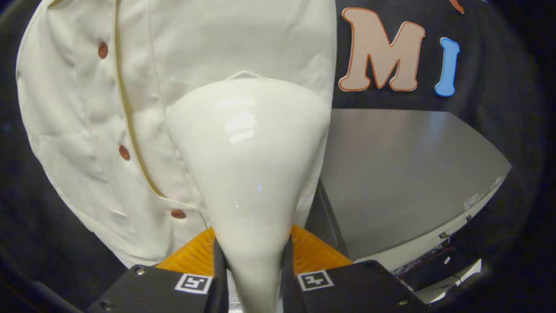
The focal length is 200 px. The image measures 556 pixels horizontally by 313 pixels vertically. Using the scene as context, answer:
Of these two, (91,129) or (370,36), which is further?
(370,36)

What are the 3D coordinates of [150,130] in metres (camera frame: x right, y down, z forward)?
(-0.102, -0.022, 0.131)

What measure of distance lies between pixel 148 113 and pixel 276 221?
0.13m

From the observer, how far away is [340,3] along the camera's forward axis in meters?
0.35

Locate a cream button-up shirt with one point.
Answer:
(155, 57)

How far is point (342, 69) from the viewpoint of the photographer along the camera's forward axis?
0.50m

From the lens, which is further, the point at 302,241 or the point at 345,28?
the point at 345,28

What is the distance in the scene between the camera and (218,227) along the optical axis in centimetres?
10.2

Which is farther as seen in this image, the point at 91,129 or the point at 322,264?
the point at 91,129

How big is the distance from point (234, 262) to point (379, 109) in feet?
2.19

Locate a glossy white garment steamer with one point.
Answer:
(252, 161)

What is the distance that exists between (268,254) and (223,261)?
0.03 metres

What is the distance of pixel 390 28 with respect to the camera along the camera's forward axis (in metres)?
0.40

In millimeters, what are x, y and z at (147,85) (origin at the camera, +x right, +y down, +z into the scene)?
(-97, -59, 113)

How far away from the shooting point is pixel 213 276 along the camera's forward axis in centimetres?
7.2

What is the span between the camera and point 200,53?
108 mm

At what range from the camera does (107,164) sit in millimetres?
138

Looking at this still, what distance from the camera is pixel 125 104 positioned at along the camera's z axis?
0.12 meters

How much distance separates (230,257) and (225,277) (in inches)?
0.80
